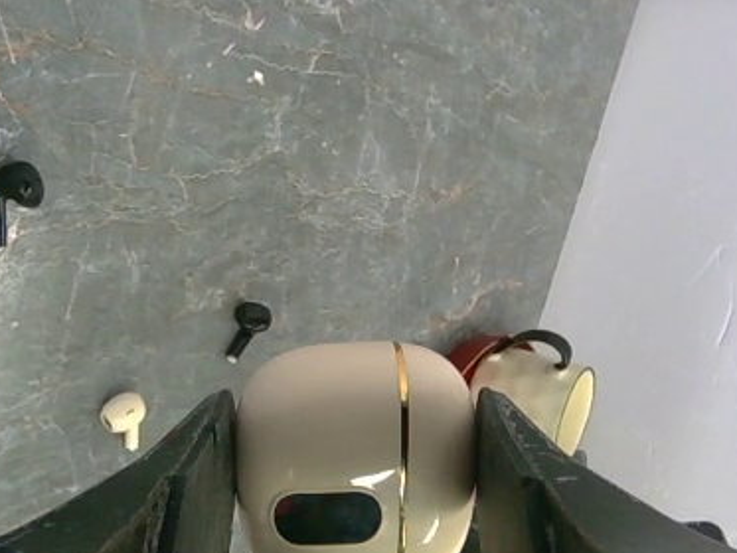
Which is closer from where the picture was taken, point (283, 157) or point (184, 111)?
point (184, 111)

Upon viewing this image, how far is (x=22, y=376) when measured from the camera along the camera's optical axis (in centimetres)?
28.8

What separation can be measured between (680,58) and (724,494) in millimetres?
445

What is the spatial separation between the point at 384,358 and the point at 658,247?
71.1cm

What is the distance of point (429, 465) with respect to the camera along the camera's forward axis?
0.135 metres

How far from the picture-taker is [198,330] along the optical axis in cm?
36.5

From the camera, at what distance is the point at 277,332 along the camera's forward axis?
417 millimetres

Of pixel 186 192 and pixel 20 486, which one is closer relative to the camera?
pixel 20 486

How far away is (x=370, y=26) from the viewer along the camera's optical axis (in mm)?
423

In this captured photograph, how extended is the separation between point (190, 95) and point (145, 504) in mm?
262

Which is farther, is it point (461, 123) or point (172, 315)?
point (461, 123)

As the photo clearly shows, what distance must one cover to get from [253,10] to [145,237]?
0.368 ft

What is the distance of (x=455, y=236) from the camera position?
57.2 cm

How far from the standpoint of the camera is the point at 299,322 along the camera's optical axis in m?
0.432

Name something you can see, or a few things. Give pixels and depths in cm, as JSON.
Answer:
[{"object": "black earbud", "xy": [249, 326], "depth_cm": 38.4}, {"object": "cream earbud", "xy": [125, 417], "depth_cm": 32.8}, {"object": "cream case", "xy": [358, 504], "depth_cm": 13.4}]

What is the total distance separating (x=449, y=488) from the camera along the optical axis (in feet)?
0.450

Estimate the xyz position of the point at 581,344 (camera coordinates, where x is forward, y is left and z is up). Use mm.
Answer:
(804, -222, -71)

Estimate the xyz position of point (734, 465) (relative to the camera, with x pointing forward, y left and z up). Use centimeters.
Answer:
(71.9, -34.5, -17.8)
